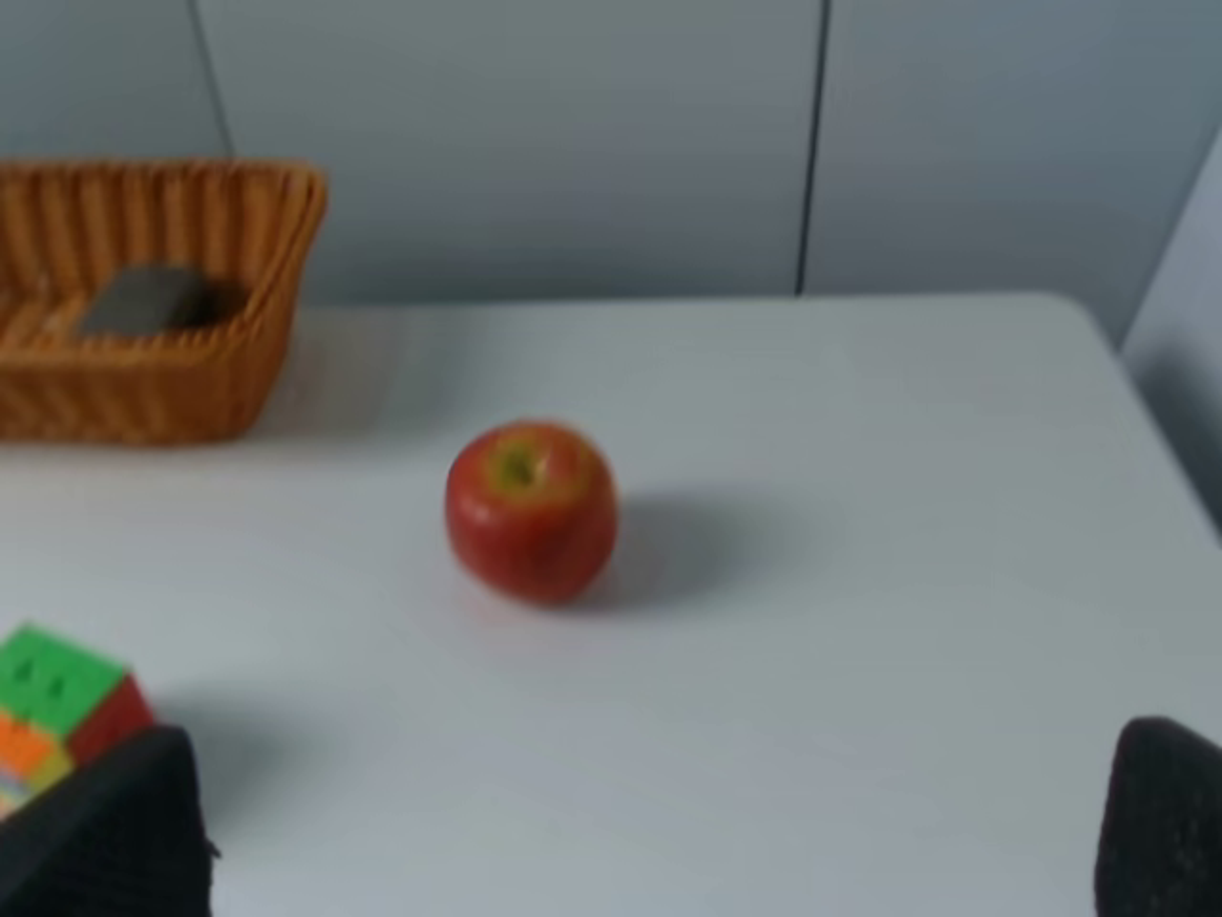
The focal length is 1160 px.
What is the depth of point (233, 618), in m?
0.525
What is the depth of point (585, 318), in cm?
71.0
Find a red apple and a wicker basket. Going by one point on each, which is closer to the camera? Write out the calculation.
Red apple: at (529, 511), depth ≈ 48.5 cm
Wicker basket: at (146, 297), depth ≈ 66.2 cm
Comparison: 48.5 < 66.2
Closer: red apple
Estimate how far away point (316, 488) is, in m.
0.591
